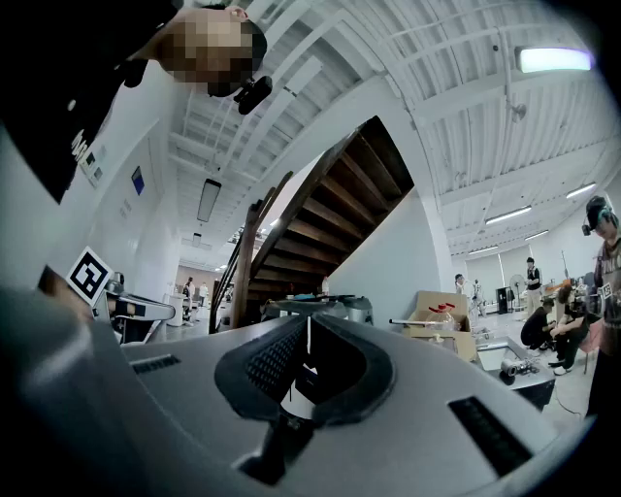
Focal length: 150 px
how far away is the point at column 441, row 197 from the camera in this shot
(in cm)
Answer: Approximately 181.3 cm.
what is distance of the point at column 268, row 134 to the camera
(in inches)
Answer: 50.7 in, roughly.
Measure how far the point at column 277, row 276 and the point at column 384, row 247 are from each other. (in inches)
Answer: 60.5 in or so.
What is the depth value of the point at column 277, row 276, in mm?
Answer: 2006 mm.
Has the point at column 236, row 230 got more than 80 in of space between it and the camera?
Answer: yes
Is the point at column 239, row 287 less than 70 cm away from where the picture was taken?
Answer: no
